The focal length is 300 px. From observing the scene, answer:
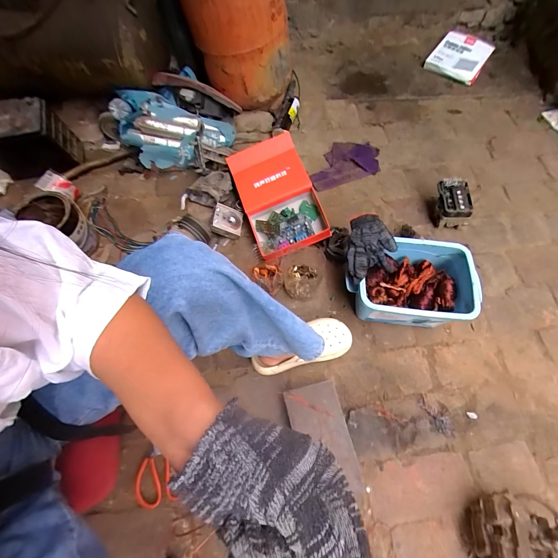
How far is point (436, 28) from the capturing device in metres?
1.072

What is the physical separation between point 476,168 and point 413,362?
2.298 ft

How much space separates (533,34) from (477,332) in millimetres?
1050

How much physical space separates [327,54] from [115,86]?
0.876 meters

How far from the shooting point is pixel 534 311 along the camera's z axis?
2.668 ft

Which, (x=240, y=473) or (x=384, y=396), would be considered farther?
(x=384, y=396)

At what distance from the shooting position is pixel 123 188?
1023 millimetres

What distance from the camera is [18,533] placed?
0.363 meters

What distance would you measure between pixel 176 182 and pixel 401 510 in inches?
43.67

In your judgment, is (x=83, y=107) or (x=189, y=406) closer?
(x=189, y=406)

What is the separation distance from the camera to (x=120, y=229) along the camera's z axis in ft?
3.146

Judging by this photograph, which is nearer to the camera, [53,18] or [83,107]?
[53,18]

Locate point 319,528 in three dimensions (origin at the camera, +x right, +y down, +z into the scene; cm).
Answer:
(2.1, 12.7, 15.4)

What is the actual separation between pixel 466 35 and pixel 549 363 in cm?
117.2

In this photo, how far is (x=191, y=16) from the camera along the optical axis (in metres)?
1.082

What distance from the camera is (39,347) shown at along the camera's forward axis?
257 millimetres

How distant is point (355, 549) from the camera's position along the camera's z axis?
167mm

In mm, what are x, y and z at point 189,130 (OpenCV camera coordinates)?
(-291, -484, 985)

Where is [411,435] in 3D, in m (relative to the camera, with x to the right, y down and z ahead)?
(0.308, 0.364, 0.703)

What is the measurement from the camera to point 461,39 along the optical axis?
3.605ft

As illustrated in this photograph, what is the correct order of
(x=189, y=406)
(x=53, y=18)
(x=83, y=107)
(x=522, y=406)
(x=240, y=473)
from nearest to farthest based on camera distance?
(x=240, y=473) < (x=189, y=406) < (x=522, y=406) < (x=53, y=18) < (x=83, y=107)

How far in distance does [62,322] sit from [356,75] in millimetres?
1216

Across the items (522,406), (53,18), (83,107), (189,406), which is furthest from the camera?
(83,107)
